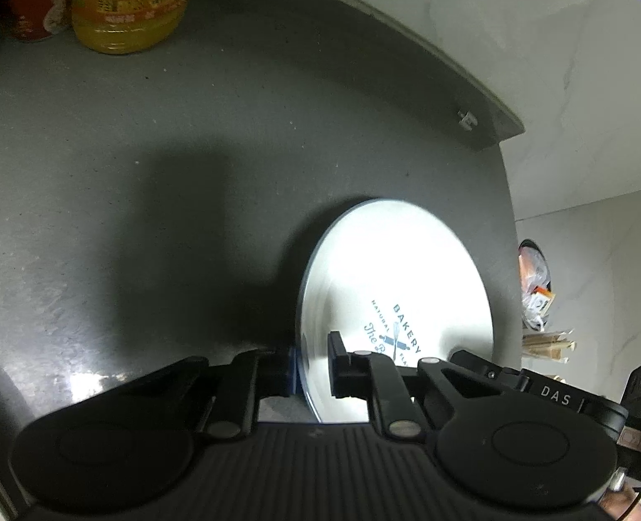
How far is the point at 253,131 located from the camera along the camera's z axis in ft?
0.573

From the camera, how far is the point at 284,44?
19.4 centimetres

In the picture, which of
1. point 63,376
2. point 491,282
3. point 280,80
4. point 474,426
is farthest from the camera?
point 491,282

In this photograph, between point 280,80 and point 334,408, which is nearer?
point 334,408

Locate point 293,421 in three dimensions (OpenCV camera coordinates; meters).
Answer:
(-0.015, 0.092, 0.163)

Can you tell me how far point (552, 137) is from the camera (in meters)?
0.358

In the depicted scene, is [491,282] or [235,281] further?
[491,282]

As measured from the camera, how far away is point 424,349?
0.212 m

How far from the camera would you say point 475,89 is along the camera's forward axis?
26.5 centimetres

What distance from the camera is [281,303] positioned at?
0.564 ft

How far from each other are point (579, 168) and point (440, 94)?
0.433m

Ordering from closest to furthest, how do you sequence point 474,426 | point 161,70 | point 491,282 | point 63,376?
1. point 474,426
2. point 63,376
3. point 161,70
4. point 491,282

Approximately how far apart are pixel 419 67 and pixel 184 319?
28.0cm

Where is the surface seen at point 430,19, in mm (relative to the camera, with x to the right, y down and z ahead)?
(92, -203, 195)

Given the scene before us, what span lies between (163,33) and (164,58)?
0.018m

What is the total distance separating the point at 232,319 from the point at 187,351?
29mm

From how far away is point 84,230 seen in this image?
0.394 feet

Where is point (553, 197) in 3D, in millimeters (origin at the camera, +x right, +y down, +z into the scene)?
(576, -159, 609)

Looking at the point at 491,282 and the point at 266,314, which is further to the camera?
the point at 491,282

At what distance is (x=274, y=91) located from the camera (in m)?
0.185

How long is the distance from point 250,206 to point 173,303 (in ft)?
0.219

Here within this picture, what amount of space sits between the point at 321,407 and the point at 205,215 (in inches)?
4.50

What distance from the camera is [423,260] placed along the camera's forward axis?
212mm
